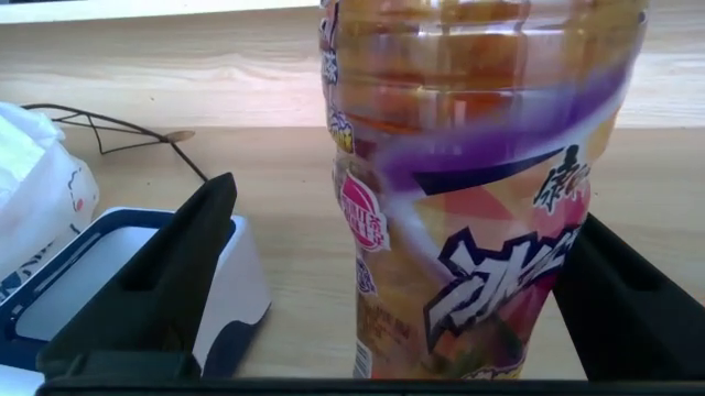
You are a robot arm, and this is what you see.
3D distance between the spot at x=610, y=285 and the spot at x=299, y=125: 46.7 cm
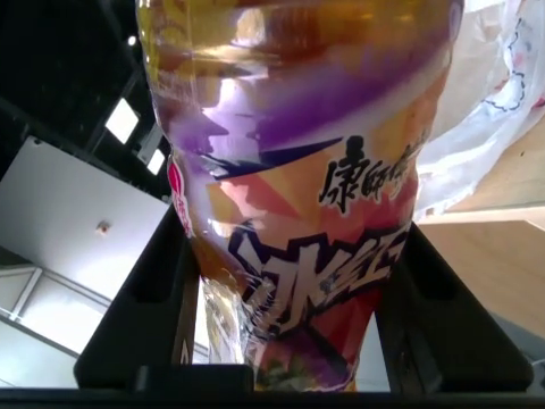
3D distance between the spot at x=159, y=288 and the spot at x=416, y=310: 5.6 cm
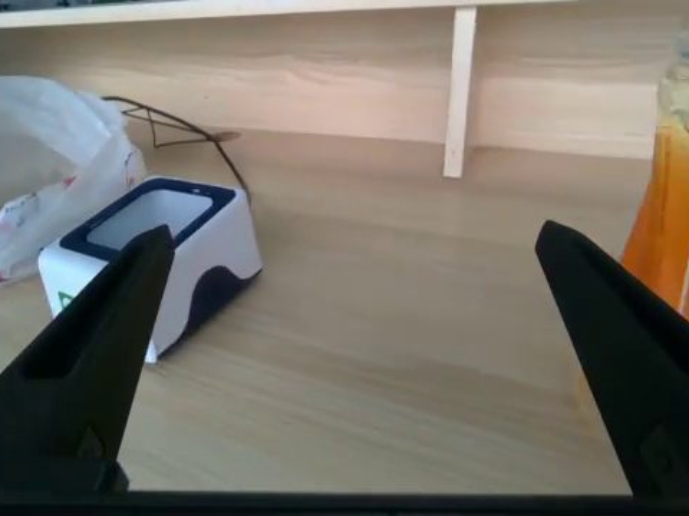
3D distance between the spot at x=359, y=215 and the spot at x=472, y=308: 15.5 cm
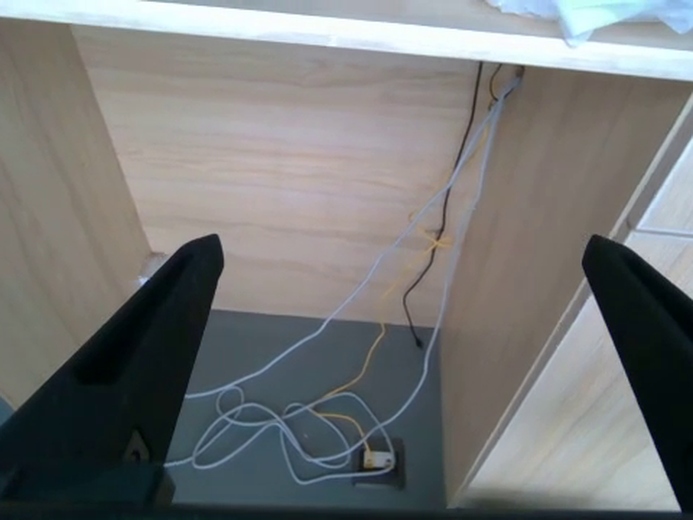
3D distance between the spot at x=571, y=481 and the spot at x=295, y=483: 56.2 cm
